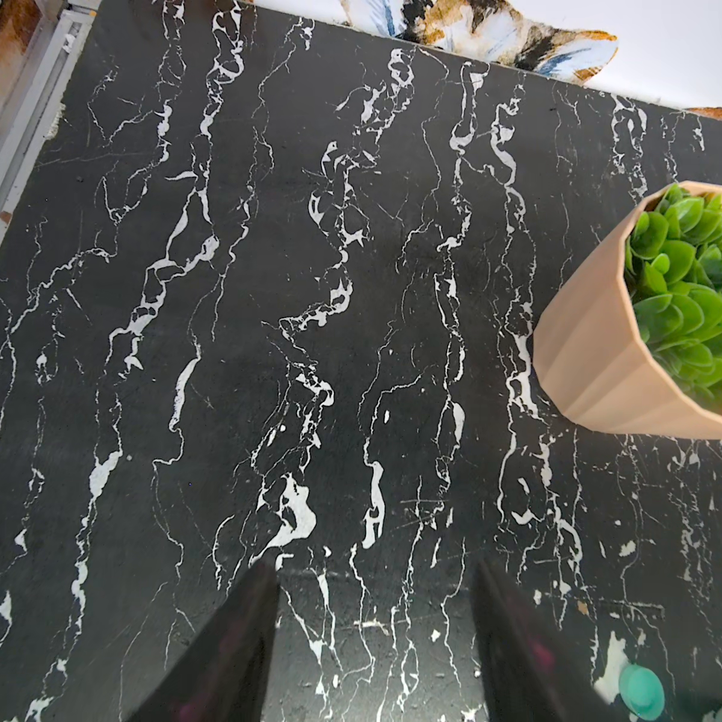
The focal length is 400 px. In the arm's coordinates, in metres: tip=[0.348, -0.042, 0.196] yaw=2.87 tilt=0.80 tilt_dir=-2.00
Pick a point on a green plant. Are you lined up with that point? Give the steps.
Green plant: at (694, 279)
Going straight down, the gripper lands at: (334, 526)
Error right in the picture ≈ 0.170 m
Error up in the picture ≈ 0.114 m
Picture right, in the arm's axes = (cos(yaw), sin(yaw)) = (cos(2.87), sin(2.87)) = (-0.963, 0.268)
Picture up, in the arm's axes = (-sin(yaw), cos(yaw)) = (-0.268, -0.963)
Move = error right × picture right + error up × picture up = 0.170 × (-0.963, 0.268) + 0.114 × (-0.268, -0.963) = (-0.194, -0.064) m
Goal = tip + move = (0.348, -0.042) + (-0.194, -0.064) = (0.154, -0.106) m
Distance to move = √((-0.194)² + (-0.064)²) = 0.204 m
Lined up (within 0.02 m)? 0.204 ≥ 0.02, so no
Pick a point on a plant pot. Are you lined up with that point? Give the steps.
Plant pot: at (606, 384)
Going straight down, the gripper lands at: (334, 526)
Error right in the picture ≈ 0.145 m
Error up in the picture ≈ 0.073 m
Picture right, in the arm's axes = (cos(yaw), sin(yaw)) = (cos(2.87), sin(2.87)) = (-0.963, 0.268)
Picture up, in the arm's axes = (-sin(yaw), cos(yaw)) = (-0.268, -0.963)
Move = error right × picture right + error up × picture up = 0.145 × (-0.963, 0.268) + 0.073 × (-0.268, -0.963) = (-0.159, -0.031) m
Goal = tip + move = (0.348, -0.042) + (-0.159, -0.031) = (0.189, -0.073) m
Distance to move = √((-0.159)² + (-0.031)²) = 0.162 m
Lined up (within 0.02 m)? 0.162 ≥ 0.02, so no
